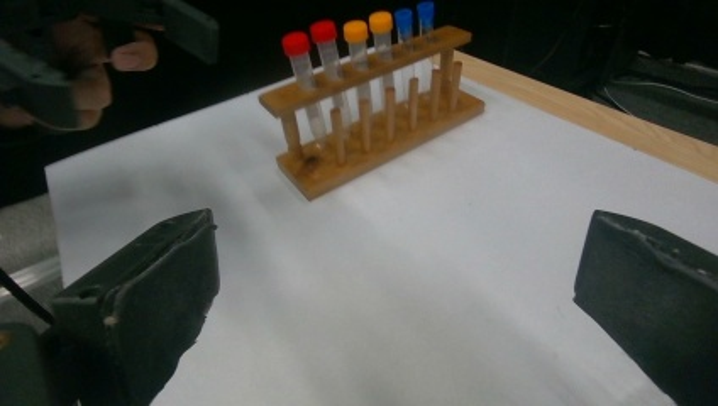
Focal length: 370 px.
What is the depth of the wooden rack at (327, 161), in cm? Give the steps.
Actual size ≈ 19.3 cm
Edges: (288, 145), (459, 78)
Size in the image = √((459 - 288)² + (145 - 78)²) = 184 px
Distance = focal length · actual size / size in the image = 370 · 19.3 / 184 = 38.8 cm
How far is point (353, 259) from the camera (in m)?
0.29
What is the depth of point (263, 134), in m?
0.44
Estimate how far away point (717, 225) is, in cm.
29.1
